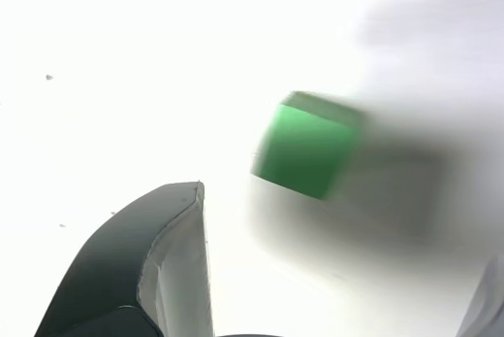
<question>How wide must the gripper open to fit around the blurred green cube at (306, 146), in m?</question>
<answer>0.040</answer>
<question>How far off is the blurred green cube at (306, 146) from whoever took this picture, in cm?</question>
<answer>18.3</answer>
